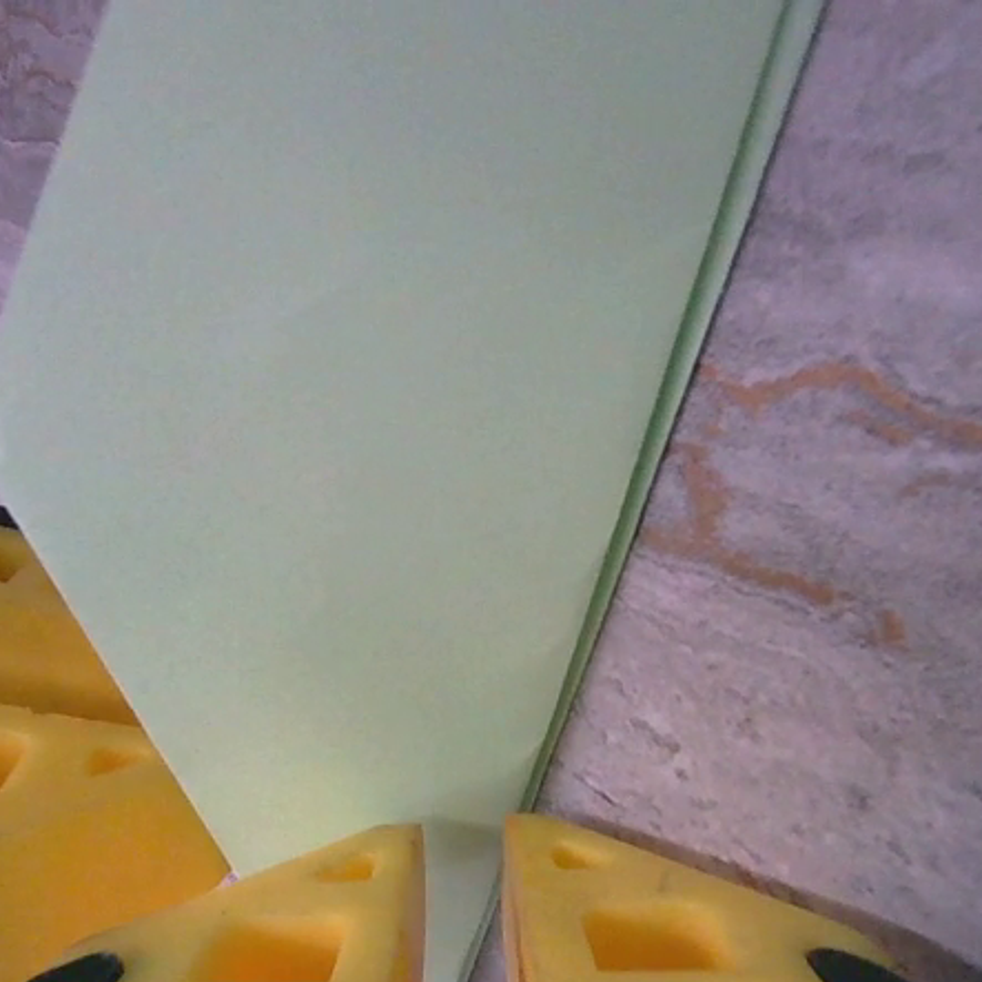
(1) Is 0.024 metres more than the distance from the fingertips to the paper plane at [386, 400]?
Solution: No
